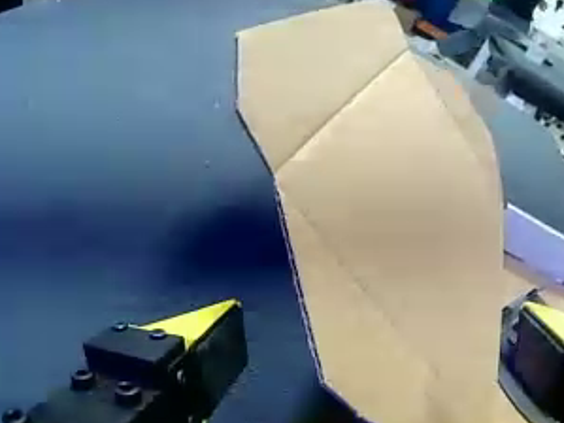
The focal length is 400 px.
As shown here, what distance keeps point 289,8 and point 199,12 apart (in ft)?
0.592

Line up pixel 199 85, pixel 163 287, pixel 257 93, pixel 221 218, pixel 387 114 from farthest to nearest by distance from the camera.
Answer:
pixel 199 85 > pixel 221 218 > pixel 163 287 > pixel 387 114 > pixel 257 93

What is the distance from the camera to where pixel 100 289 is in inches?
7.00

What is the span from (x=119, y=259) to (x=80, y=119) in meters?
0.118

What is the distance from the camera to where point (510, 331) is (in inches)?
8.20

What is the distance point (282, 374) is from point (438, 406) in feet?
0.266

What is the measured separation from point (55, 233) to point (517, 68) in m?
1.298

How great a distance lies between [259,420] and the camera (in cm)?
15.8

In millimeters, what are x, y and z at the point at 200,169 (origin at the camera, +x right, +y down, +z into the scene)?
(-54, -26, 258)

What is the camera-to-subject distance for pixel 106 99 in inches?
10.85

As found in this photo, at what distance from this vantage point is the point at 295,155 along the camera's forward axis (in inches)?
4.62

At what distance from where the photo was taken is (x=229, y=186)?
0.835 ft

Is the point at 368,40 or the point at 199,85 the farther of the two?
the point at 199,85

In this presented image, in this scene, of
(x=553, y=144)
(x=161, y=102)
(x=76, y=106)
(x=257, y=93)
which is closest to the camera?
(x=257, y=93)

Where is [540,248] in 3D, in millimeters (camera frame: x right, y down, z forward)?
(204, 35, 271)

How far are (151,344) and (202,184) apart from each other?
17.8 cm

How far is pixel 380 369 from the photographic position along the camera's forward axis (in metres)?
0.104

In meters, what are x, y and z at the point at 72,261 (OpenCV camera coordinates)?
(-0.108, 0.027, 0.182)

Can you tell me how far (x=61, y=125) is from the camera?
0.241 metres

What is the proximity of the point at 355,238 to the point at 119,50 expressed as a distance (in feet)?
1.018

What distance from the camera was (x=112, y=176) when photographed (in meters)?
0.228

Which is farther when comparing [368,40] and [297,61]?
[368,40]

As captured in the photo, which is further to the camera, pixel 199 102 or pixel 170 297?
pixel 199 102
